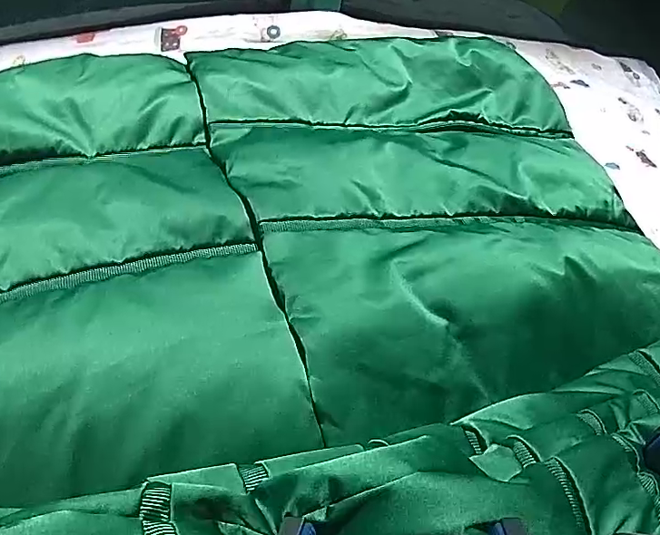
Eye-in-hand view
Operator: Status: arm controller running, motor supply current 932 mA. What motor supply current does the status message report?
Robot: The reported motor supply current is 932 mA.
Operator: Point (x=527, y=522) is how far from the camera? Give it in cm. Roughly is fine.
Robot: The distance from the camera to point (x=527, y=522) comes out to 12 cm.
Operator: Which of point (x=148, y=65) and the large shiny green quilted jacket seen at (x=221, y=267) is at the front, depth-wise?
Robot: Of point (x=148, y=65) and the large shiny green quilted jacket seen at (x=221, y=267), the shallower in depth is the large shiny green quilted jacket seen at (x=221, y=267).
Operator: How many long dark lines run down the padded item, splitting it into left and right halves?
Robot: There is one long dark line.
Operator: How far from the camera would you say point (x=364, y=473) is? Give it in cm. Roughly is fine.
Robot: Along the camera's viewing axis, point (x=364, y=473) is 13 cm out.
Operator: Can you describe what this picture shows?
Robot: A shiny, padded green item that looks like a quilted jacket is spread over a white cloth with small colourful prints.
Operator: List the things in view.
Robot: green padded item, white printed cloth, gripper tips
Operator: For this image, determine the depth of point (x=448, y=199). Give it in cm. Roughly is fine.
Robot: Point (x=448, y=199) sits 25 cm from the camera.
